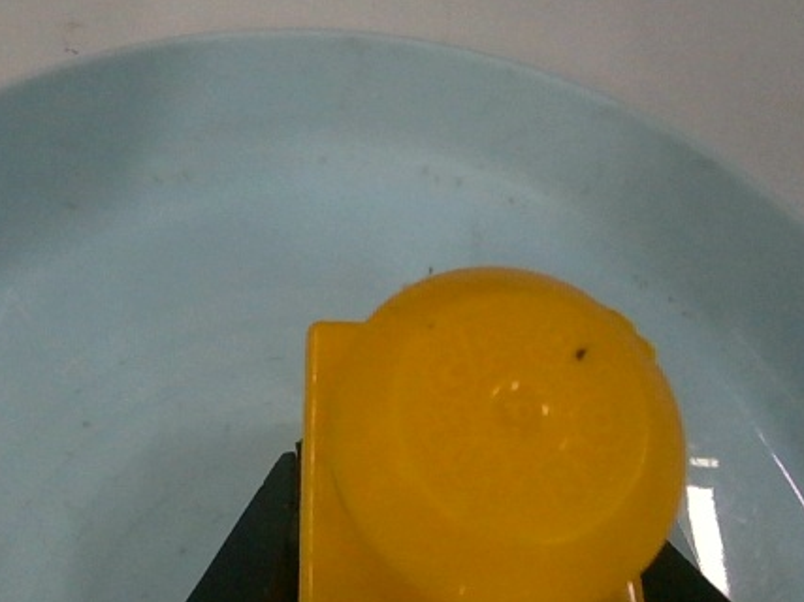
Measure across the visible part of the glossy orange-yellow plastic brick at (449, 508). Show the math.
True size ≈ 3.3 cm
Edges: (299, 506), (678, 513)
Apparent size = √((678 - 299)² + (513 - 506)²) = 379 px
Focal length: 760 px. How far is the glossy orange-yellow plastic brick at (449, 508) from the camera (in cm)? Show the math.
Depth = focal length · true size / apparent size = 760 · 3.3 / 379 = 6.6 cm
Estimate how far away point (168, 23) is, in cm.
14.9
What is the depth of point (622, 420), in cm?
6.2
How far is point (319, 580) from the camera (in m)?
0.068
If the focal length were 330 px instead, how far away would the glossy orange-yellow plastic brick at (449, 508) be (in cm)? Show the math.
Depth = focal length · true size / apparent size = 330 · 3.3 / 379 = 2.9 cm
